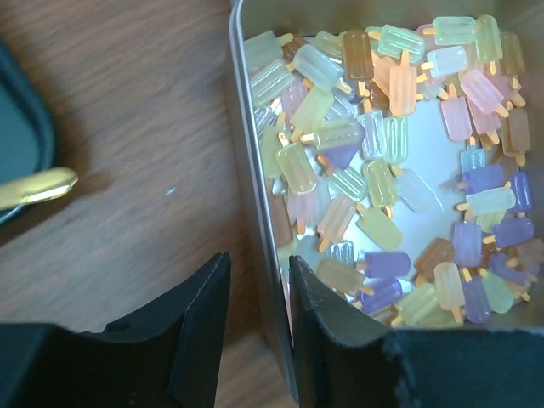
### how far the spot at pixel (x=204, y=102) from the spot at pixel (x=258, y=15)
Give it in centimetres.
Approximately 5.2 centimetres.

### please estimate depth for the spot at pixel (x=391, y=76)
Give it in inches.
Around 7.4 inches.

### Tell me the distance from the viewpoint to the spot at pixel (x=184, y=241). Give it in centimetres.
About 17.8 centimetres from the camera.

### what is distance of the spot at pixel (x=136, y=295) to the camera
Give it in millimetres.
Approximately 173 millimetres.

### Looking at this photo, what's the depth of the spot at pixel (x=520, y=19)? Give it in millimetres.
Maybe 195 millimetres.

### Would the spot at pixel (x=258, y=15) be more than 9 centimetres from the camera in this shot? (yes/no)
yes

